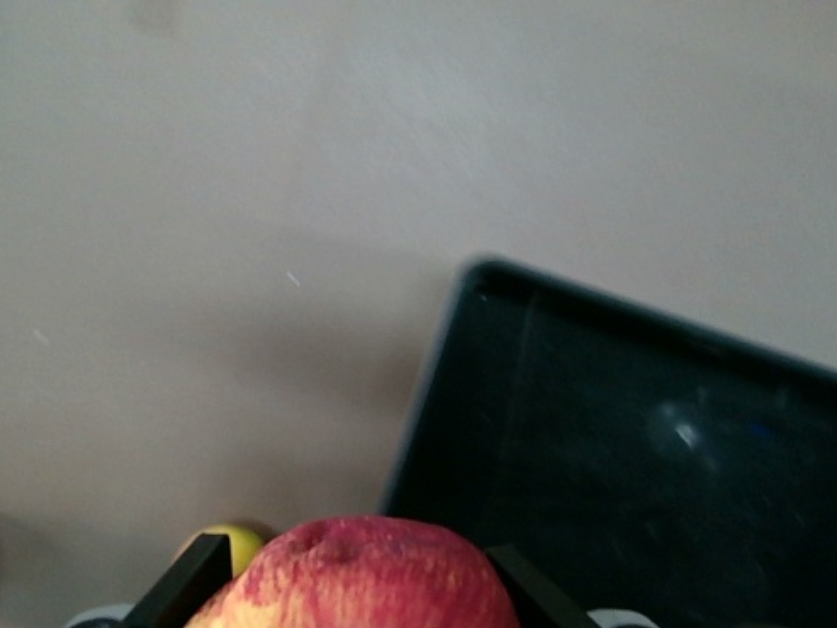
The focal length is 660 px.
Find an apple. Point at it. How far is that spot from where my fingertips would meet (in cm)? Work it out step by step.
Where the fingertips would meet: at (363, 558), depth: about 16.4 cm
Apple: at (355, 611), depth: about 10.8 cm
Ahead = object depth - fingertip depth = 10.8 - 16.4 = -5.6 cm
Right of the fingertips: about 0.2 cm
Down from the fingertips: about -1.2 cm
Straight-line distance = sqrt(ahead^2 + right^2 + down^2) = sqrt((-5.6)^2 + 0.2^2 + (-1.2)^2) = 5.7 cm
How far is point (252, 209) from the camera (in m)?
0.355
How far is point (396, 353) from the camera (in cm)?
36.5
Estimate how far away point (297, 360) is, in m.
0.366
